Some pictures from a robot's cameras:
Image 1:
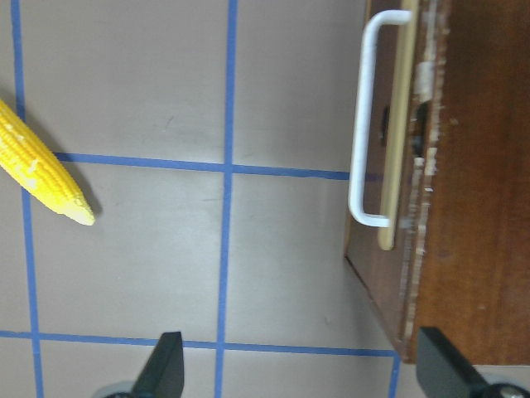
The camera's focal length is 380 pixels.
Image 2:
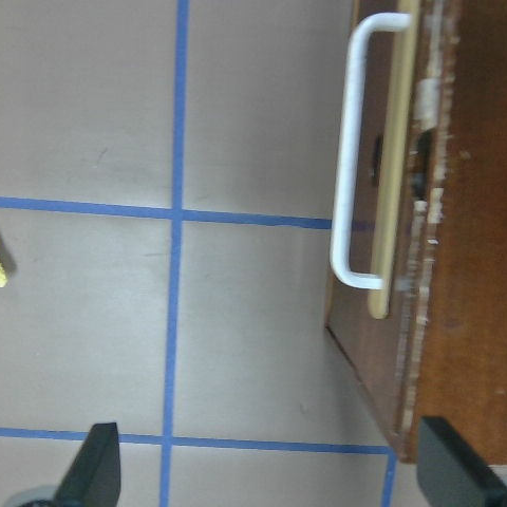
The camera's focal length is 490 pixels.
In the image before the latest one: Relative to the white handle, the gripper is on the left.
